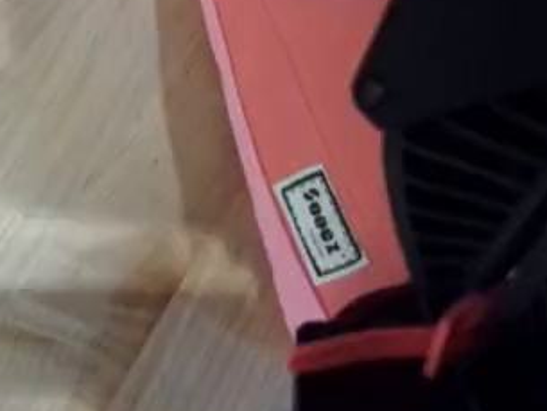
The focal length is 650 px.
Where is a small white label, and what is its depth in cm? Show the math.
Pixel: (325, 239)
Edges: (294, 176), (342, 275)
Apparent size = √((342 - 294)² + (275 - 176)²) = 110 px
True size ≈ 3.0 cm
Distance = focal length × true size / apparent size = 650 × 3.0 / 110 = 17.7 cm
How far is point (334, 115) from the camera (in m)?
0.176
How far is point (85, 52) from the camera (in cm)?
24.3
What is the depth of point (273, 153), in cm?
18.4
